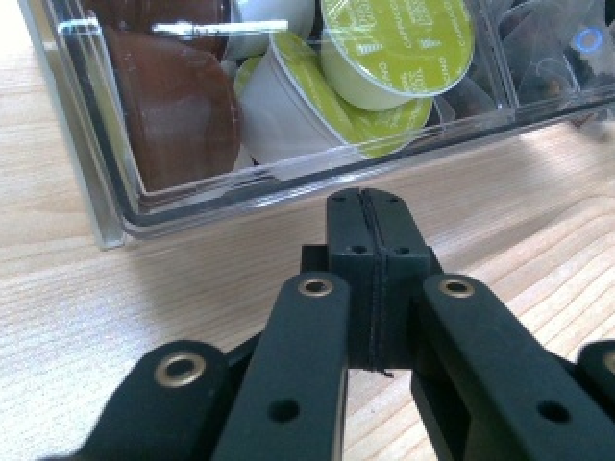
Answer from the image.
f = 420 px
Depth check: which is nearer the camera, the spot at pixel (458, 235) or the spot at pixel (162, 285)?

the spot at pixel (162, 285)

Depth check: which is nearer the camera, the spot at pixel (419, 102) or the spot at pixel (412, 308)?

the spot at pixel (412, 308)

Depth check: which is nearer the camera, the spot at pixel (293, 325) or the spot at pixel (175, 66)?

the spot at pixel (293, 325)

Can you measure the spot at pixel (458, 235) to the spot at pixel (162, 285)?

roughly 14.4 cm

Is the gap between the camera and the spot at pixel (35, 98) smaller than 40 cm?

yes

